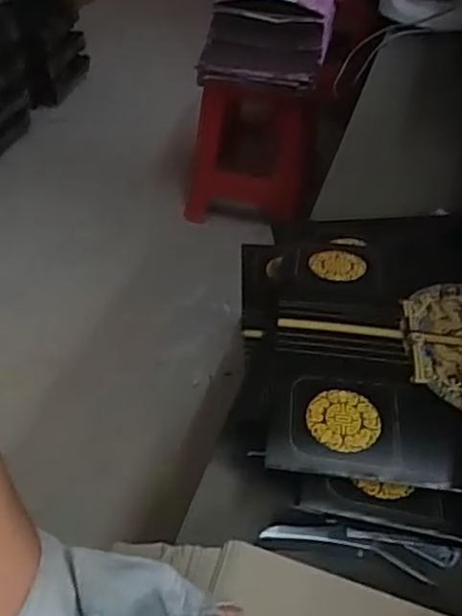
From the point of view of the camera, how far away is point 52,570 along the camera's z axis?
0.384 metres

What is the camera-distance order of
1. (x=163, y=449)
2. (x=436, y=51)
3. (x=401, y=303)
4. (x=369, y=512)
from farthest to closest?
(x=163, y=449), (x=436, y=51), (x=401, y=303), (x=369, y=512)

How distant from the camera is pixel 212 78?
1.864 metres

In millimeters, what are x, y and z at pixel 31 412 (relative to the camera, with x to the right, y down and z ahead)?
(-504, 263, 1646)

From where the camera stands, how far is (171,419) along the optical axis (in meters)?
1.669

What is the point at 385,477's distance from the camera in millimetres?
488

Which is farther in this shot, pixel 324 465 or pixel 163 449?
pixel 163 449

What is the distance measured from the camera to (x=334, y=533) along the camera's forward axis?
50.5cm

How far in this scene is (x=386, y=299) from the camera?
2.056 ft

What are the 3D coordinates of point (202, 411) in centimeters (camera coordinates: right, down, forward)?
(-7.2, 25.8, 166.6)

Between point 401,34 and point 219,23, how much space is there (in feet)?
2.068

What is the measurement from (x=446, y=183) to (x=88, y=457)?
1071 millimetres

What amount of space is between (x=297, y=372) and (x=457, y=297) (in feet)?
0.603

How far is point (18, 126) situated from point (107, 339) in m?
1.003

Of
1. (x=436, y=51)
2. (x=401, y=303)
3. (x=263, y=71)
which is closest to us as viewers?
(x=401, y=303)

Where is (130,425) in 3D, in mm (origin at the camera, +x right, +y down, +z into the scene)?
(-253, 296, 1662)

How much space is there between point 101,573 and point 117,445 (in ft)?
4.167

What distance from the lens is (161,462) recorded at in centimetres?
163.0

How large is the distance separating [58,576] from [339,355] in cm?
28.6

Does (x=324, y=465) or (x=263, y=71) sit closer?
(x=324, y=465)

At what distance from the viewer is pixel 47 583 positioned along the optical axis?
0.377 metres

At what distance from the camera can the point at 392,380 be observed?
0.542 metres
